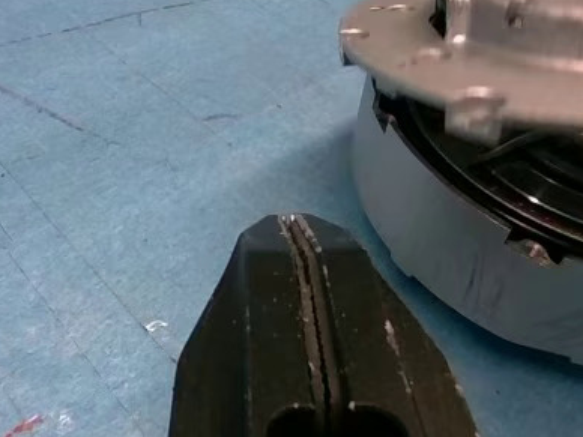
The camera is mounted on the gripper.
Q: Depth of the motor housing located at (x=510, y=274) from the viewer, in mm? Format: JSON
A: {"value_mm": 103}
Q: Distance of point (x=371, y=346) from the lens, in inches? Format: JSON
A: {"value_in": 2.7}
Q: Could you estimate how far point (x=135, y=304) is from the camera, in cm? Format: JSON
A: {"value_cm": 11.5}
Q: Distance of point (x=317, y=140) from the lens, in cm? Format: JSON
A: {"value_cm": 15.3}
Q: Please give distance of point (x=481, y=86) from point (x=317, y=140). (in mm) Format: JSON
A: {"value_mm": 70}
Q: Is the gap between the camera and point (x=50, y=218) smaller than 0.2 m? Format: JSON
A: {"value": true}
